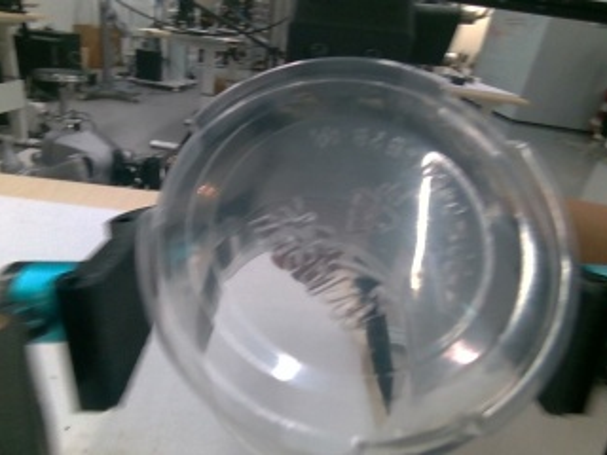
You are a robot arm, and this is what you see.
> Judge whether point [560, 46] lies more than 2 m away from the camera. Yes or no?
yes
> between point [110, 163] and point [165, 387] which is further from camera
point [110, 163]
> Less than 0.86 m from the camera: is that where point [99, 190] is? Yes or no?
yes
> If you measured straight from point [551, 59] to point [560, 46] with a ruler, what would you get in m? Leave out the unit.
0.14
> How much distance separates the camera from point [551, 59] in m? Leave out the unit.
4.22
